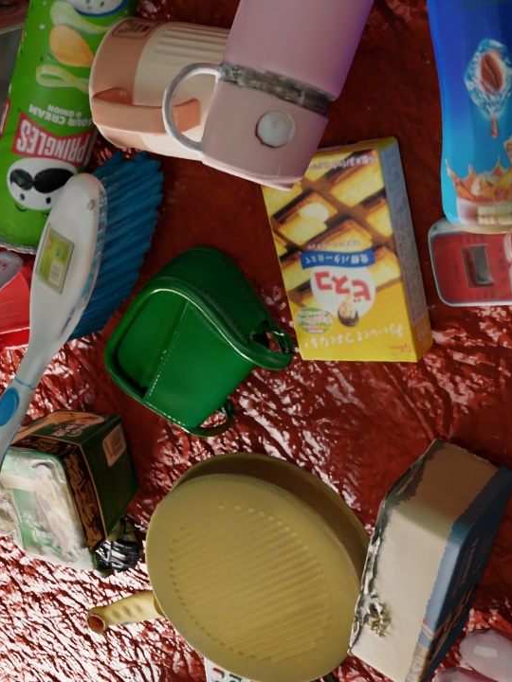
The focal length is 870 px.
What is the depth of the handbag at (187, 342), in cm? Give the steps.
Edge pixels: (245, 276), (129, 396)
Real size ≈ 12.5 cm
Size in pixels = √((245 − 129)² + (396 − 276)²) = 167 px
Distance = focal length × real size ÷ size in pixels = 870 × 12.5 ÷ 167 = 65.1 cm
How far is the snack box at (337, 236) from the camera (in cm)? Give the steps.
Edge pixels: (327, 147), (366, 361)
Real size ≈ 14.0 cm
Size in pixels = √((366 − 327)² + (361 − 147)²) = 218 px
Distance = focal length × real size ÷ size in pixels = 870 × 14.0 ÷ 218 = 55.9 cm
